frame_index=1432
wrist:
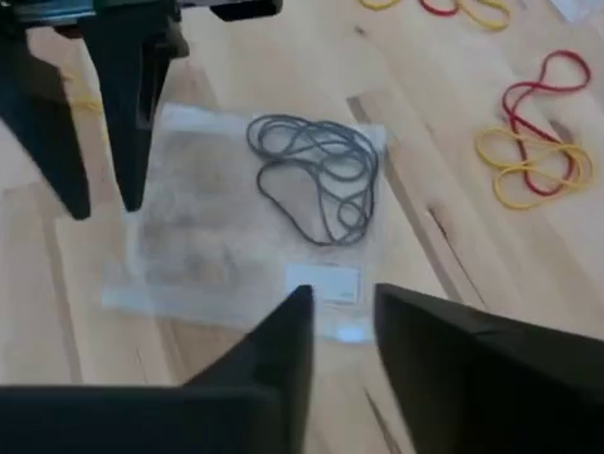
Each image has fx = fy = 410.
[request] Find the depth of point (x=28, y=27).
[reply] Approximately 16.3 cm
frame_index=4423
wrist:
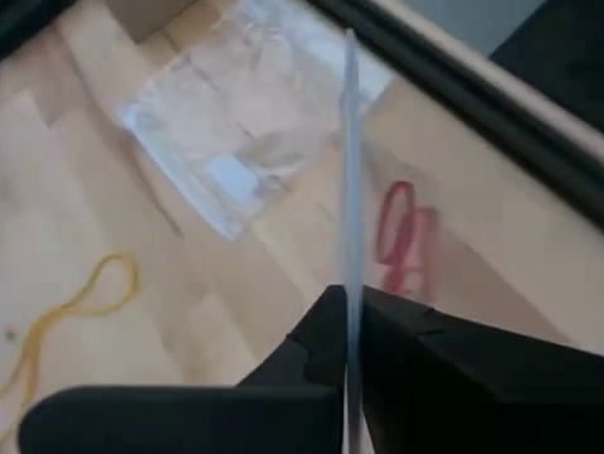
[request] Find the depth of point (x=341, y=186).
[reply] Approximately 25.7 cm
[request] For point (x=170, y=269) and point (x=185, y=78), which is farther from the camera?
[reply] Point (x=185, y=78)
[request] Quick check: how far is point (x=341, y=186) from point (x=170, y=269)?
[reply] Approximately 12.4 cm
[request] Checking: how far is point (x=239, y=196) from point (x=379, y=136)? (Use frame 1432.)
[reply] Approximately 10.9 cm
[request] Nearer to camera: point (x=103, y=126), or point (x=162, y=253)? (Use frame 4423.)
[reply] Point (x=162, y=253)
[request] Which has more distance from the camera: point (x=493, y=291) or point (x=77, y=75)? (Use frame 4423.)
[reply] Point (x=77, y=75)
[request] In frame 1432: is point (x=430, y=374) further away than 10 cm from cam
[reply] No
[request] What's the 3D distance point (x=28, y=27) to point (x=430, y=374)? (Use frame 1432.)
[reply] Approximately 19.3 cm
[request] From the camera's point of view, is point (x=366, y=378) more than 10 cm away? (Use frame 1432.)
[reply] Yes
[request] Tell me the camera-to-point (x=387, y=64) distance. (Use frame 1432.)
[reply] Approximately 32.0 cm
